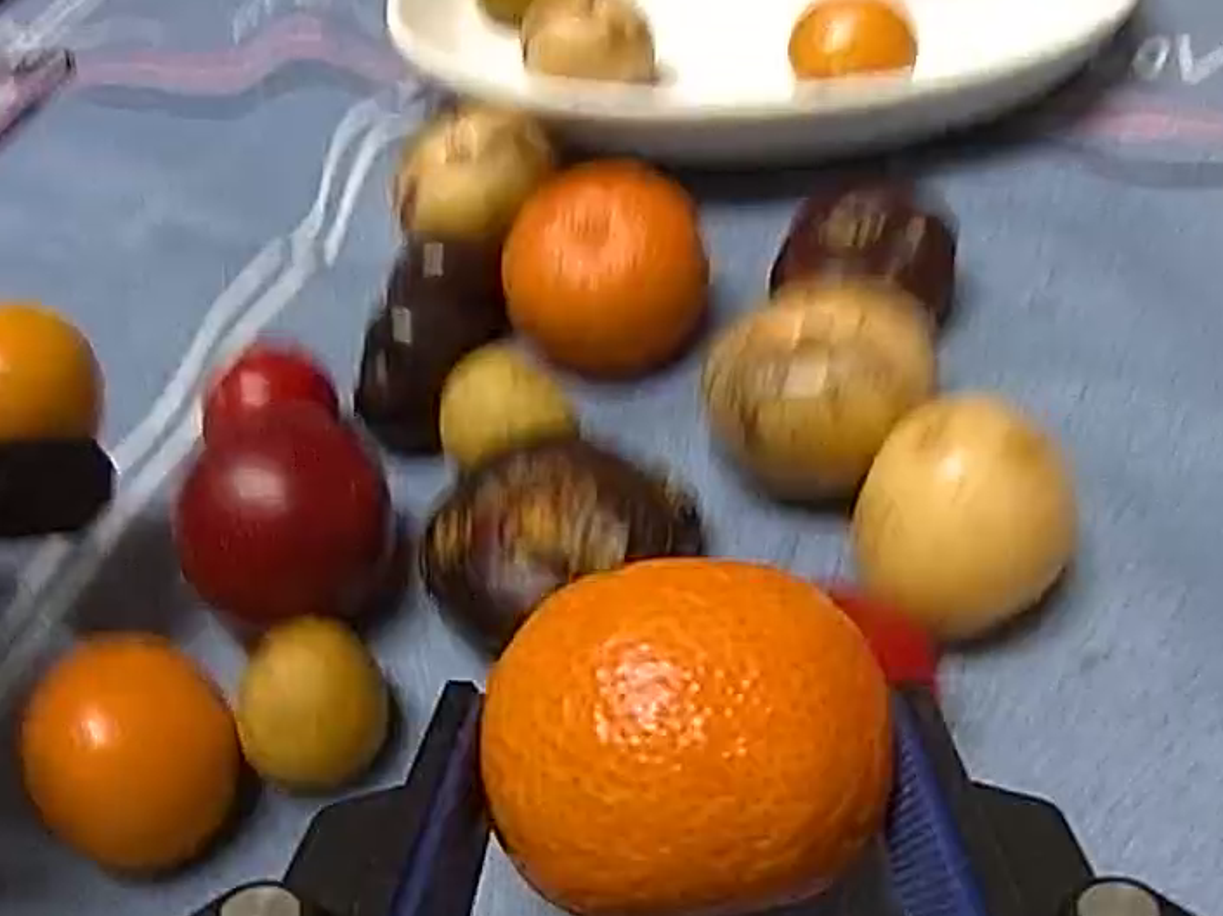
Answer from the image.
The orange fruit @ column 684, row 743: how wide (centimeters)? Leave out the unit. -> 4.2
Depth reading at the red tomato @ column 269, row 375 (centimeters)? Leave out the unit. -> 20.6
please estimate depth for the orange fruit @ column 684, row 743
Answer in centimeters. Leave out the unit. -> 9.8
